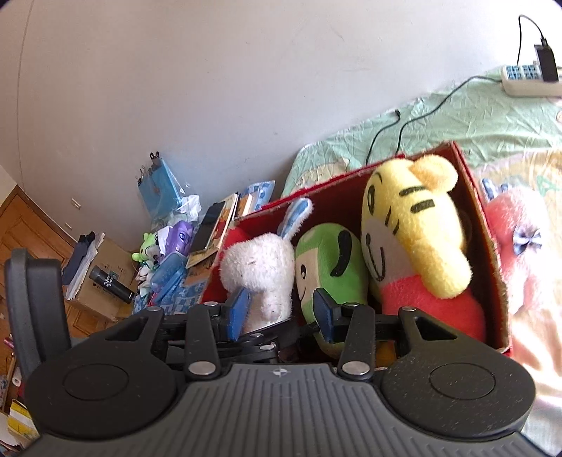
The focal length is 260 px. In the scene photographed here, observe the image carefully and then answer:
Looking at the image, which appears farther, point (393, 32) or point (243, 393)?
point (393, 32)

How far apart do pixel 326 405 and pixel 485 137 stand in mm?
453

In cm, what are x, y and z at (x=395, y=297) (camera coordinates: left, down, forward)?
(-8.1, 5.0, 17.0)

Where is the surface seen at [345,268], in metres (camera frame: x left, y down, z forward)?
(-0.050, 0.032, 0.201)

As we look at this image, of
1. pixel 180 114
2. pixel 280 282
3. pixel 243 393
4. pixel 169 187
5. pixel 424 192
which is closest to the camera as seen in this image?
pixel 243 393

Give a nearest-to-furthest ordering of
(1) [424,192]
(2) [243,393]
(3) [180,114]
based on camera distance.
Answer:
(2) [243,393] < (1) [424,192] < (3) [180,114]

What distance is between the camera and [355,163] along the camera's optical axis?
1.621ft

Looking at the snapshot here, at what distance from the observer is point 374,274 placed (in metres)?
0.193

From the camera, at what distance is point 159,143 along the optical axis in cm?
80.4

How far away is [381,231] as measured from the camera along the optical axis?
17.1 cm

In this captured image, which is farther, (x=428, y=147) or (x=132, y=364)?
(x=428, y=147)

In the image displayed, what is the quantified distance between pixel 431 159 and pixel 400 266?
7.6cm

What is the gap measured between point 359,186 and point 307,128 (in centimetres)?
45.2

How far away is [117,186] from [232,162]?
0.666m

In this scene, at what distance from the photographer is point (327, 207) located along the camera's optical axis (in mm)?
291

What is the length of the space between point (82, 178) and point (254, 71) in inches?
44.17

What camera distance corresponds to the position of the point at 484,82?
0.369m

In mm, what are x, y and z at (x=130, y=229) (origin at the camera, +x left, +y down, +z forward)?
(854, 8, 1318)

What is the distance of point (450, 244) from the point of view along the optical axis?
0.418 feet

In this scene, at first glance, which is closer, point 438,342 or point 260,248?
point 438,342

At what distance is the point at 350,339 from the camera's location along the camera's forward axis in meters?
0.070

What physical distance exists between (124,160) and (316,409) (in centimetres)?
111.8

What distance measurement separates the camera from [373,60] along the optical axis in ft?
1.547
